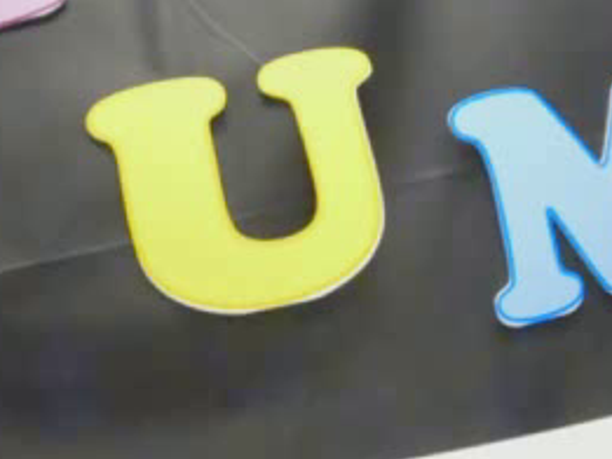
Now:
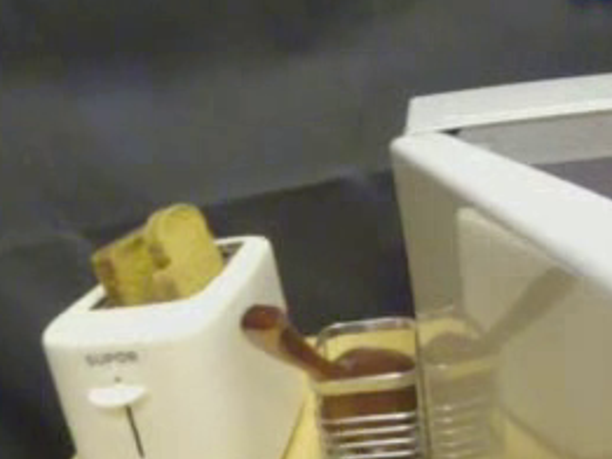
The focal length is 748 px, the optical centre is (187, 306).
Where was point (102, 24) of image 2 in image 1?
[43, 369]
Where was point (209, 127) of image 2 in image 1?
out of view
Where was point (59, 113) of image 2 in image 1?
[3, 454]
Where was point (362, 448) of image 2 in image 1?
out of view
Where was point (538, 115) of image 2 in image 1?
out of view
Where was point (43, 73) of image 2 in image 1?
out of view
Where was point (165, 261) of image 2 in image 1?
out of view
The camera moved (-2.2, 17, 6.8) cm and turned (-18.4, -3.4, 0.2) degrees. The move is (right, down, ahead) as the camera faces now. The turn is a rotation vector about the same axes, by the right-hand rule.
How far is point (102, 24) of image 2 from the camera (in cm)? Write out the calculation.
Match in image 1: (43, 369)
Lens distortion: too large to triangulate
Estimated depth ≈ 80.1 cm
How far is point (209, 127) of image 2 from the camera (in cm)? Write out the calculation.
Match in image 1: out of view, so can't triangulate
Estimated depth ≈ 82.0 cm
